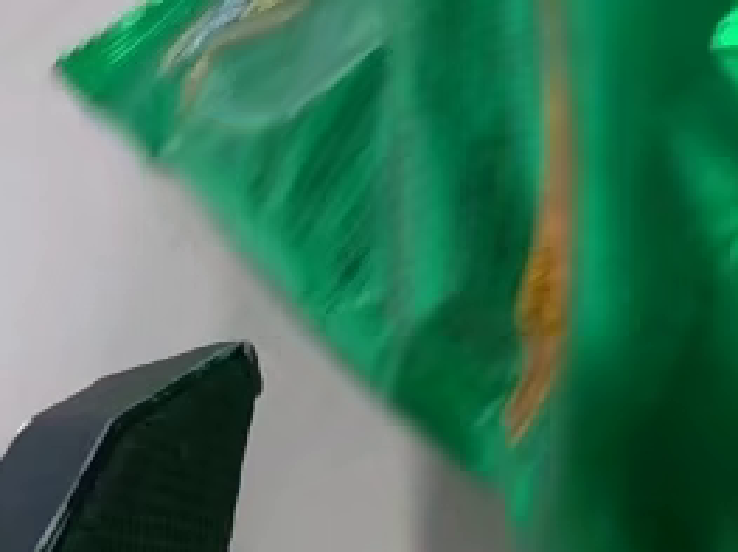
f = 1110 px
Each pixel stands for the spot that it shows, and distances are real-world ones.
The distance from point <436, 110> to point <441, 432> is 2.8cm.
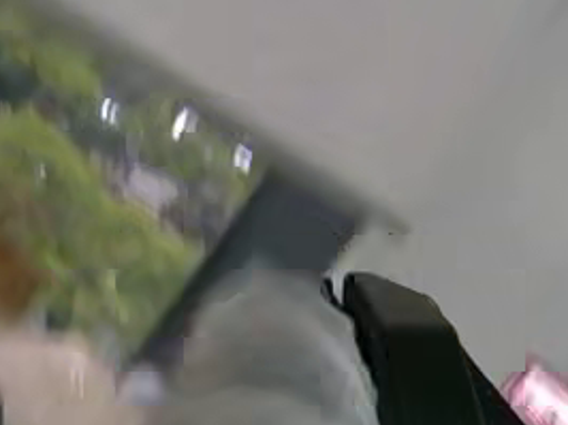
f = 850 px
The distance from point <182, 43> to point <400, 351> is 88.7cm.
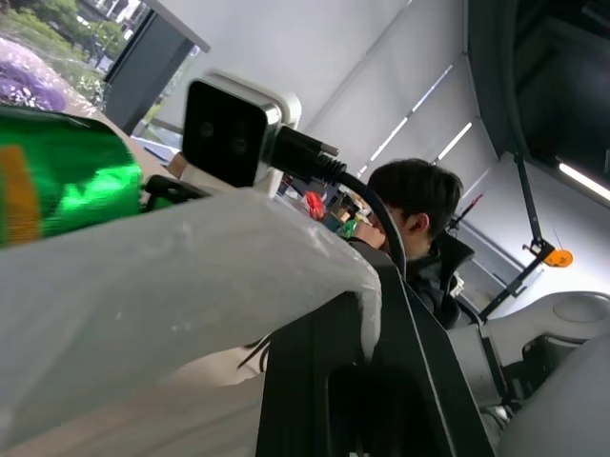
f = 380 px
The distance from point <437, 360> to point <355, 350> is 1.4cm.
